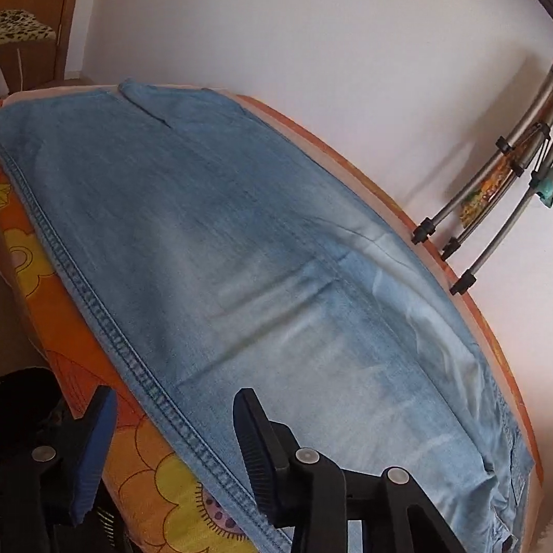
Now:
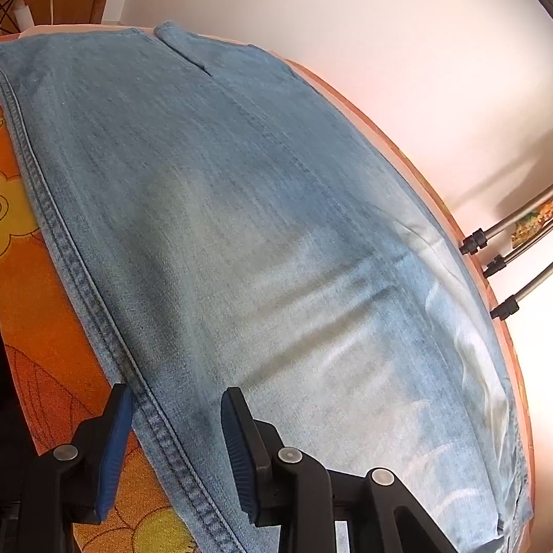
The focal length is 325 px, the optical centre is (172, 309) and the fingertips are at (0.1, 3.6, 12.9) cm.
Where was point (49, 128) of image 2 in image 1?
[54, 193]
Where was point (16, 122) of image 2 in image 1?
[23, 188]
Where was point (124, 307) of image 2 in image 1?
[126, 318]
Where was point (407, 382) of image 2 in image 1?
[359, 352]
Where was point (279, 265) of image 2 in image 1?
[238, 277]
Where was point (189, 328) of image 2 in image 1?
[174, 327]
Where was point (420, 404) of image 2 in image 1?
[376, 368]
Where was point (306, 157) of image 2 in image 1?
[255, 188]
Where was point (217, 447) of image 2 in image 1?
[203, 403]
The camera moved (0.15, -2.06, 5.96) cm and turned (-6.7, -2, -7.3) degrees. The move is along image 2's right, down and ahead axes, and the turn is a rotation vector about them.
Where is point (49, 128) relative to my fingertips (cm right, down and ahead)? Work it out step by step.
Same point in image 1: (54, 193)
Lens distortion: too large to triangulate
Estimated depth ≈ 18.3 cm
Right of the camera ≈ -8.3 cm
Down from the camera ≈ -12.3 cm
From the fingertips = (right, down, depth) - fingertips = (-8.3, -12.3, 18.3) - (0.1, 3.6, 12.9) = (-8.4, -15.9, 5.4) cm
Is that point where the fingertips would close? no
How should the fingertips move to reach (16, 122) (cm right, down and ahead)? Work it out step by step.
Same point in image 1: (23, 188)
Lens distortion: too large to triangulate
Estimated depth ≈ 18.3 cm
Right of the camera ≈ -11.2 cm
Down from the camera ≈ -13.4 cm
From the fingertips = (right, down, depth) - fingertips = (-11.2, -13.4, 18.3) - (0.1, 3.6, 12.9) = (-11.3, -17.0, 5.4) cm
Is that point where the fingertips would close? no
